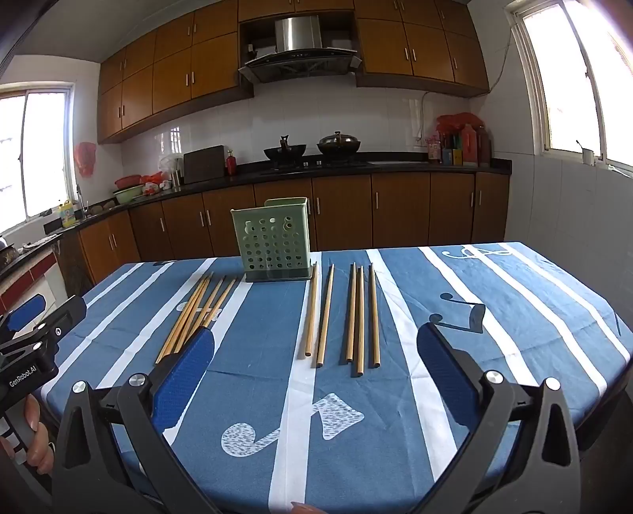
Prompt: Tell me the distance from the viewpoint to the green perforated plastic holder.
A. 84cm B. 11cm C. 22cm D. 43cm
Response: D

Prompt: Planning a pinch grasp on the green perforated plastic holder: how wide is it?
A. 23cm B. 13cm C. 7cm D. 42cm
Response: B

